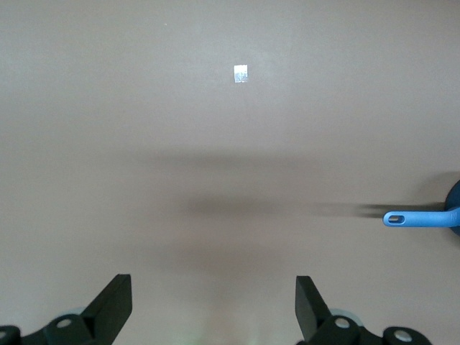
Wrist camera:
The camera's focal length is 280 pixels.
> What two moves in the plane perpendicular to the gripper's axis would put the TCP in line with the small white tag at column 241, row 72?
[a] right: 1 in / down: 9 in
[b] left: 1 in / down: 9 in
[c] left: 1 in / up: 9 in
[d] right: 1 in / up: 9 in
[d]
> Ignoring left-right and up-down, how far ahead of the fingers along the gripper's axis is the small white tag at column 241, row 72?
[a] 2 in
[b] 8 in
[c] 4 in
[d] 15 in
[d]
